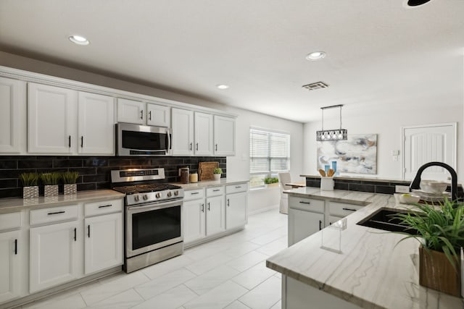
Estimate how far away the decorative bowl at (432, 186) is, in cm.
191.8
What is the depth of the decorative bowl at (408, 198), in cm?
211.7
